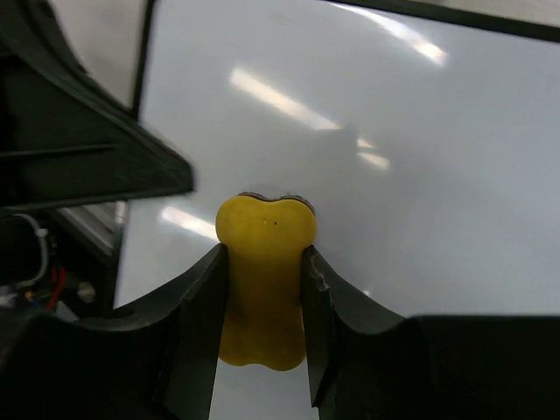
How far back from the lens is the yellow eraser at (264, 227)?
Answer: 0.133 metres
In this image, is the point at (485, 257) over 0.08 metres away from the camera?
Answer: yes
What depth does the camera see the point at (532, 272) at?
Answer: 0.173 metres
If you stretched a string from the yellow eraser at (264, 227) straight to the point at (485, 257), how long would it be?
Answer: 0.127 metres
